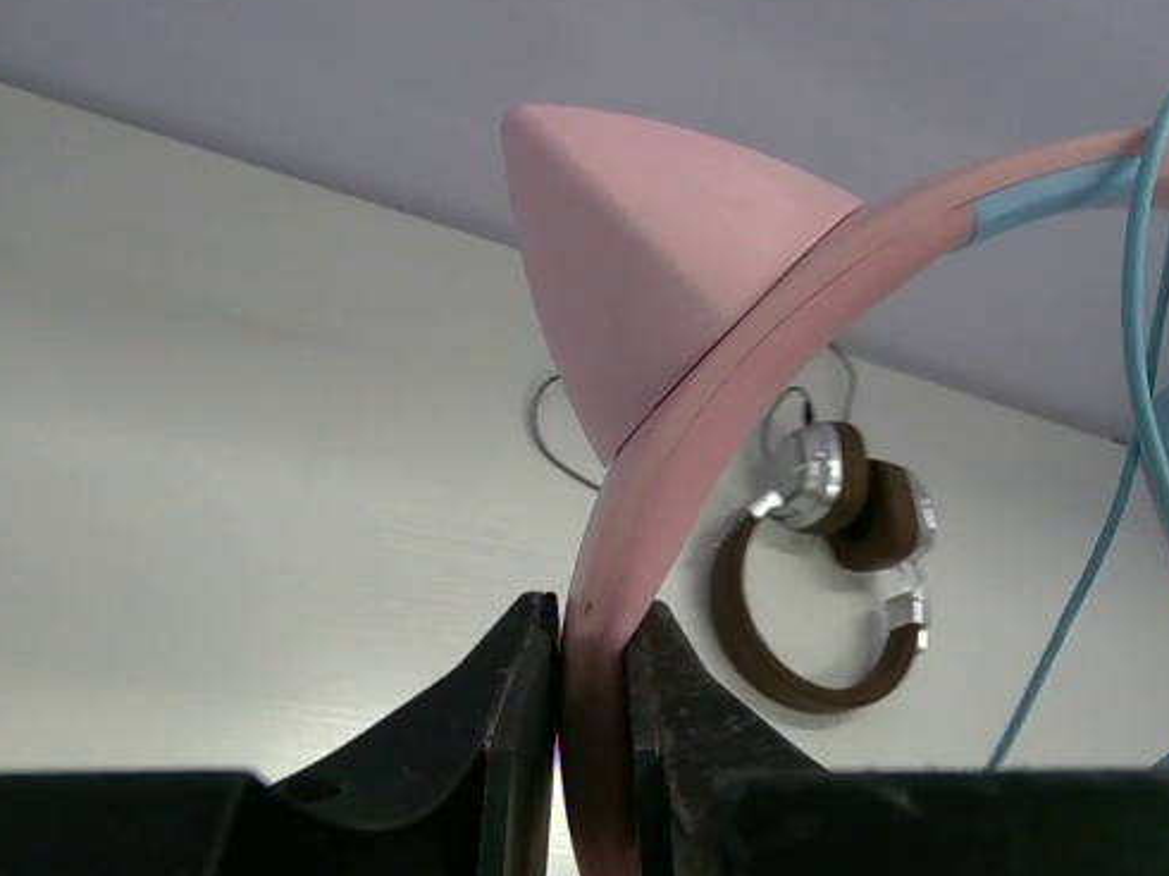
> To stretch a string straight from the camera to one object, which needs the shorter string, the brown headphones or the pink headband?
[A] the pink headband [B] the brown headphones
A
> Were this image turned on its side counterclockwise, would the pink cat-ear be shown above or below the brown headphones?
[A] above [B] below
B
> Asked which side of the brown headphones the pink cat-ear is on, which answer would be a lie, left or right?
[A] right [B] left
A
> Suppose someone stood far beyond both objects, looking straight back toward the camera. Which would be nearer to them, the brown headphones or the pink headband?
[A] the pink headband [B] the brown headphones
B
> Reading the image line by line, starting at the top like a page of text, which of the brown headphones or the pink cat-ear comes earlier?
[A] the pink cat-ear [B] the brown headphones
A
